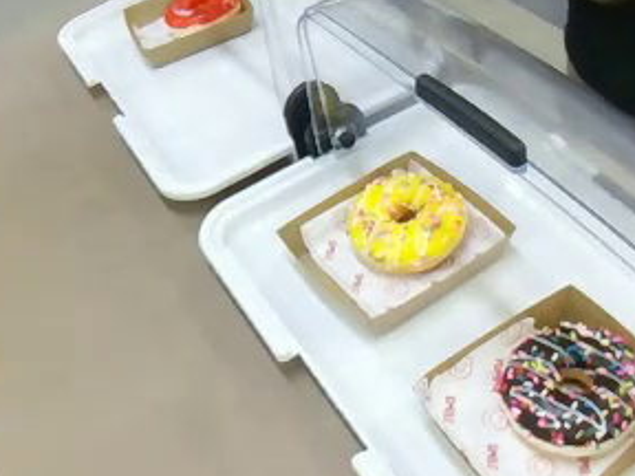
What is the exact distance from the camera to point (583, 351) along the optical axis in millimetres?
498

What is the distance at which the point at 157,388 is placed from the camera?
1.952 ft

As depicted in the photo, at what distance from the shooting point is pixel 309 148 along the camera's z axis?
70.0 centimetres

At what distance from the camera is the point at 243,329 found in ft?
2.03

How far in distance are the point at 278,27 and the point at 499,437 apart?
1.271 feet

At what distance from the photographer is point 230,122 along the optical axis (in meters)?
0.81

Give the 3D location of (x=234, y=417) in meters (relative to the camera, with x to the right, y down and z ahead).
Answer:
(-0.059, 0.130, 0.565)

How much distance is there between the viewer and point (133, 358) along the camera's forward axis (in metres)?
0.62

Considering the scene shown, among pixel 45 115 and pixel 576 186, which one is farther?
pixel 45 115

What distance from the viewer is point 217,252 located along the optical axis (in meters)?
0.65

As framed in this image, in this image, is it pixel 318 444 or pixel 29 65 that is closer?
pixel 318 444

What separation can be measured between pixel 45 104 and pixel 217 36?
22.5cm

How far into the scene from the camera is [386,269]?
1.998ft

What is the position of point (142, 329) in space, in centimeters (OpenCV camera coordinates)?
(-14.3, 7.4, 64.0)

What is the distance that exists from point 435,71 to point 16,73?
70.9cm

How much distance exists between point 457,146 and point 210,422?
1.060 feet

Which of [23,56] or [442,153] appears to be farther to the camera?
[23,56]

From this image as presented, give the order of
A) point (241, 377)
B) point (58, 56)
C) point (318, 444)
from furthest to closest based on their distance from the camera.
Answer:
point (58, 56) → point (241, 377) → point (318, 444)

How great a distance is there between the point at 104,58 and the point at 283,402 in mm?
572

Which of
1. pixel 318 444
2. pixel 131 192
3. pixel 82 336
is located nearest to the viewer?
pixel 318 444

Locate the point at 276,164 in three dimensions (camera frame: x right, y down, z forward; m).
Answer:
(-0.038, -0.070, 0.749)

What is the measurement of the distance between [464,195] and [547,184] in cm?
24.0

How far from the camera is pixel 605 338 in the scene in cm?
50.3
